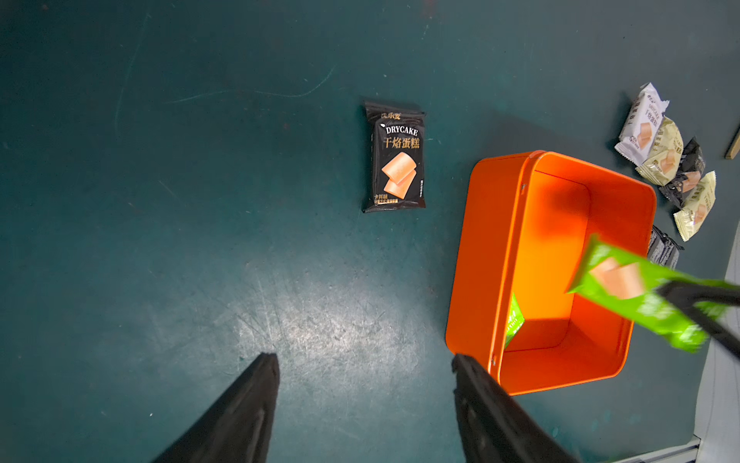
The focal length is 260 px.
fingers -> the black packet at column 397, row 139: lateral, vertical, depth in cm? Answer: right by 2.2 centimeters, up by 5.5 centimeters, forward by 13.6 centimeters
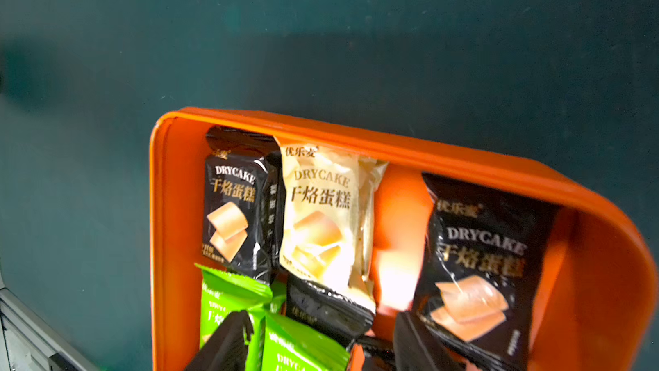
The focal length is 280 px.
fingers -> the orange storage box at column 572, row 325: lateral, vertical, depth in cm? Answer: right by 9.3 centimeters, up by 0.0 centimeters, forward by 0.3 centimeters
